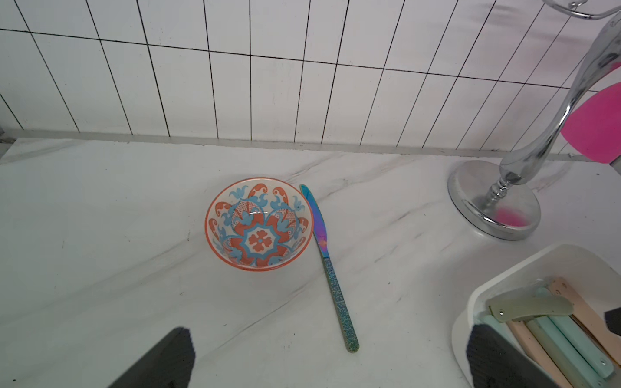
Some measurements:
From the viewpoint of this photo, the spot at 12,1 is 34 cm away.
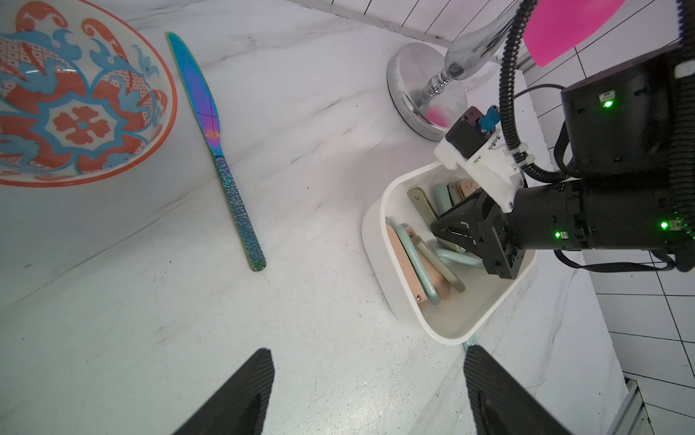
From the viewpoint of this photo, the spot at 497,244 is 23 cm away.
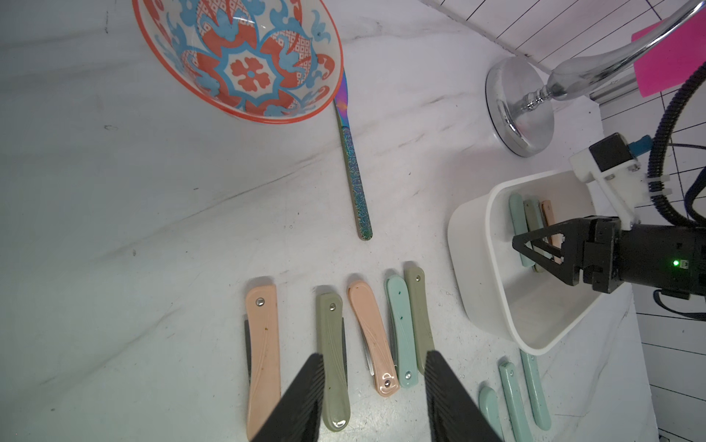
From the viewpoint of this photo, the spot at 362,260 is 24 cm away.
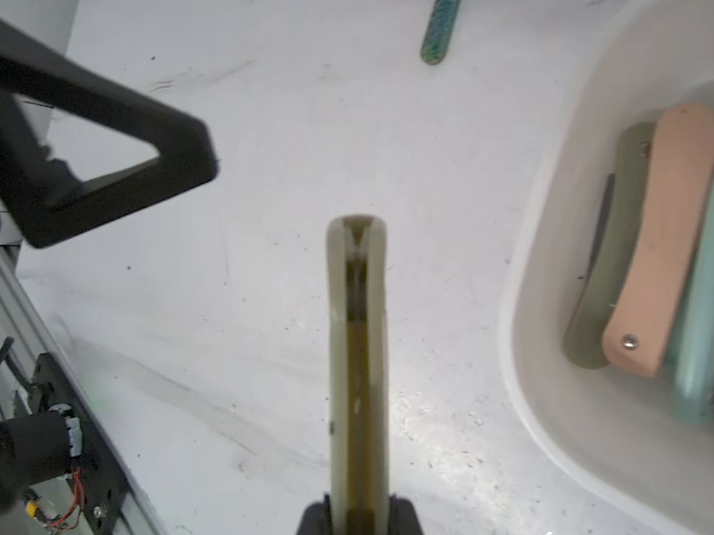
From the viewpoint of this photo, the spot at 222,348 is 37 cm away.
